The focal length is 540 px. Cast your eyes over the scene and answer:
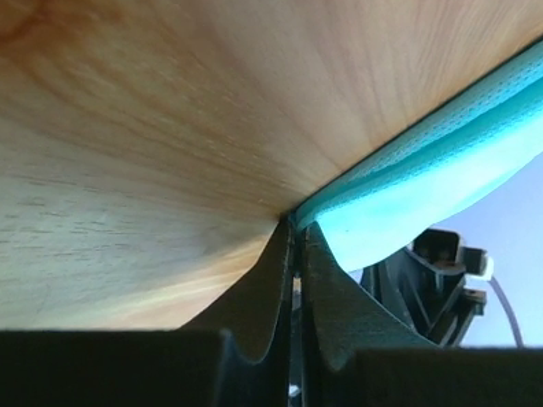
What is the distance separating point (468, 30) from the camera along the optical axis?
89 millimetres

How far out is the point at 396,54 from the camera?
0.260 feet

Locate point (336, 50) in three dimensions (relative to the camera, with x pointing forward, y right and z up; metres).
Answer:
(0.066, 0.008, 0.019)

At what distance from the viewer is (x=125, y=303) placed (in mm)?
130

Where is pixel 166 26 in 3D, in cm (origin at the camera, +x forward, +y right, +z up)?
(4.3, -0.8, 1.4)

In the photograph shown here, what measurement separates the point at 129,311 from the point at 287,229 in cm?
4.6

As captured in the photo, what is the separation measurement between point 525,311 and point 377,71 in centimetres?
78.3

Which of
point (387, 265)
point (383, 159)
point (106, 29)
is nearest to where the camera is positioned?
point (106, 29)

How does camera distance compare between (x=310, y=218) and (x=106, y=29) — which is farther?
(x=310, y=218)

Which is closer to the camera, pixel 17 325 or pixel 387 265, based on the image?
pixel 17 325

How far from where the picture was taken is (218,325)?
81 millimetres

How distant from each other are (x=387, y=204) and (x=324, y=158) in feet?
0.162

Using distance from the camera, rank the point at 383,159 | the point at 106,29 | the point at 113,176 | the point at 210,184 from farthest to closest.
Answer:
1. the point at 383,159
2. the point at 210,184
3. the point at 113,176
4. the point at 106,29

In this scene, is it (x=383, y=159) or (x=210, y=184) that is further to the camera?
(x=383, y=159)

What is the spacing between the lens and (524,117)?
133 mm

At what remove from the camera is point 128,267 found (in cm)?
10.2

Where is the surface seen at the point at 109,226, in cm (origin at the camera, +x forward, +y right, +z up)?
(7.7, -2.3, -0.3)

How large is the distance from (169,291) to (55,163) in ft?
0.324

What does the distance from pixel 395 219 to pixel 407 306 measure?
0.203 metres

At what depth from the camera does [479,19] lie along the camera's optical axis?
8.7 cm

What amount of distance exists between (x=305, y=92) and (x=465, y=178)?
107 millimetres

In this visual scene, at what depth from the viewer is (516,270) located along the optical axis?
0.765 meters

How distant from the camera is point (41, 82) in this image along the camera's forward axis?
41 mm
